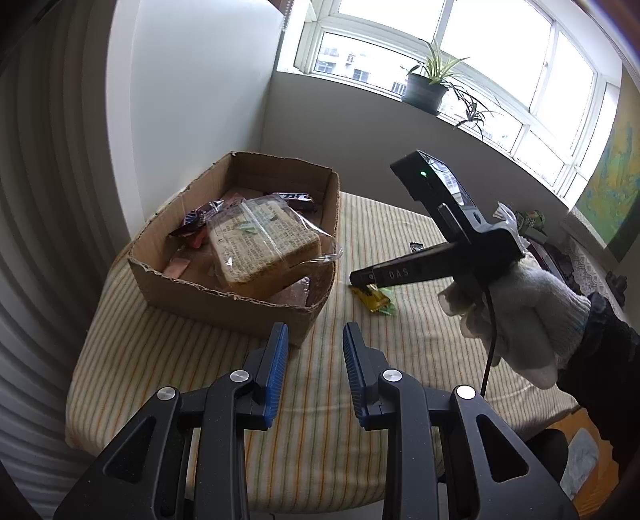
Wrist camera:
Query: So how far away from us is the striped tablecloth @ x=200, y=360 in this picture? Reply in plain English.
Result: The striped tablecloth @ x=200, y=360 sits about 0.176 metres away.
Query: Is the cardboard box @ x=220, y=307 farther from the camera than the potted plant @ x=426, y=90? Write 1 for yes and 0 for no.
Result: 0
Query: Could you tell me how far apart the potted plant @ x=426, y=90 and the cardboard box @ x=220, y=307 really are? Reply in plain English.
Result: Roughly 0.843 metres.
